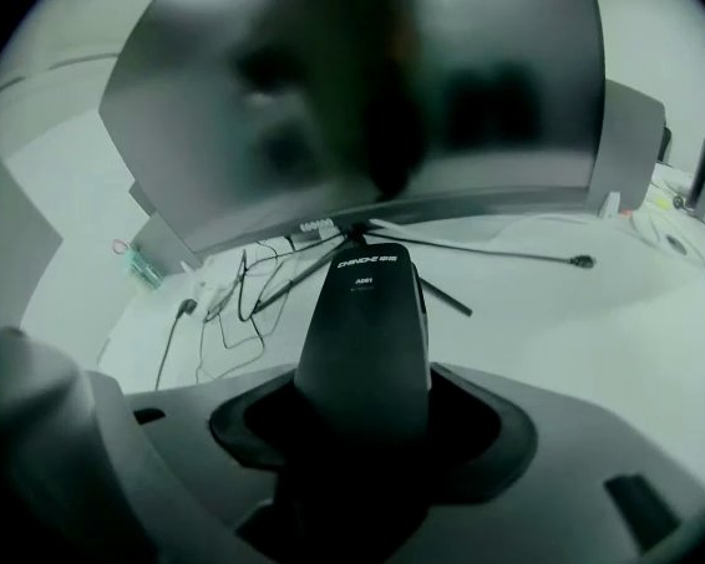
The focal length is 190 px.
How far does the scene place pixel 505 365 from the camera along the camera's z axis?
7.91 inches

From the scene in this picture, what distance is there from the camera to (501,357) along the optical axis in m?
0.208

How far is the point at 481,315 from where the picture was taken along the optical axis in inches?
10.03

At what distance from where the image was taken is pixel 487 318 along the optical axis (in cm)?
24.8

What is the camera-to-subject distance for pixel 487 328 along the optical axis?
239 mm

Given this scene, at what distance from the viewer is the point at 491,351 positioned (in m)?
0.219

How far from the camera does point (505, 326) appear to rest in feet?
0.751
